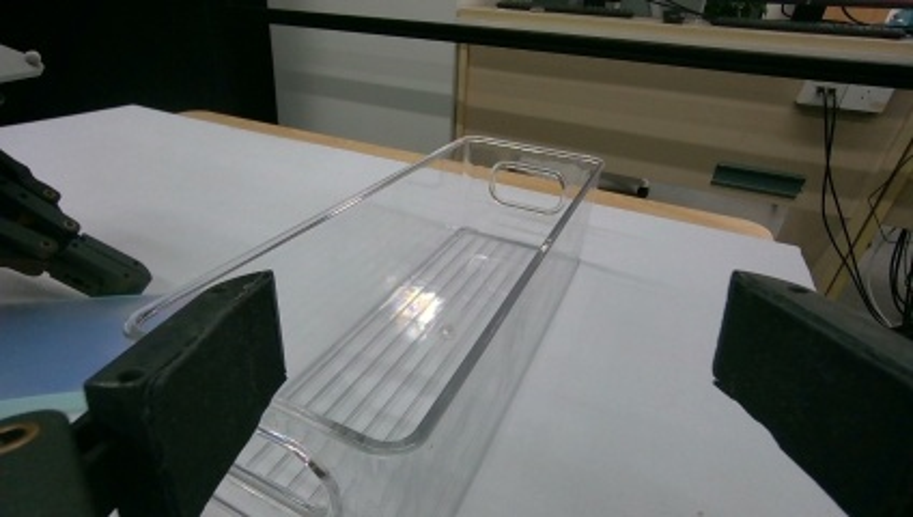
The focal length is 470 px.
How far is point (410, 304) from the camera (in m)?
0.272
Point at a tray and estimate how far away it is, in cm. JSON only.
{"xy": [423, 272], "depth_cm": 30.4}
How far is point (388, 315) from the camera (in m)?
0.261
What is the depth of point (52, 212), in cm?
24.2
